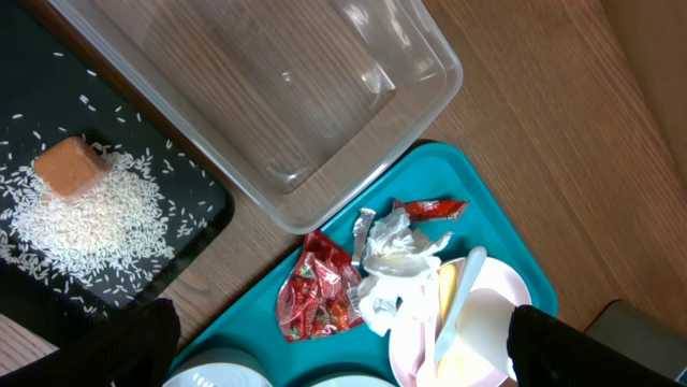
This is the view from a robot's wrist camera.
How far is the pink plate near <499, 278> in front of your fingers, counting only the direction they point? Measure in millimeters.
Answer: 251 mm
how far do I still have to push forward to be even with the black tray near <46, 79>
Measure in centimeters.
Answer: 21.9 cm
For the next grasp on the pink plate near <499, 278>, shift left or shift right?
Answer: Right
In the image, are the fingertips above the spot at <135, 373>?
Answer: Yes
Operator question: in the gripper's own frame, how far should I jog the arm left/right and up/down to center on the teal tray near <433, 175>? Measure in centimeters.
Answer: Right by 9.6 cm / down by 7.6 cm
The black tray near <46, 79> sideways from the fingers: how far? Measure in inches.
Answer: Left by 9.4 in
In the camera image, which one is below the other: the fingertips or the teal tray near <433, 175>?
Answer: The fingertips
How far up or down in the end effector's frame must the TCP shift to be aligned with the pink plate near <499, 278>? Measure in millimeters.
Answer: Down by 194 mm
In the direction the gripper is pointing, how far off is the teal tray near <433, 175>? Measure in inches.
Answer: 11.0 in
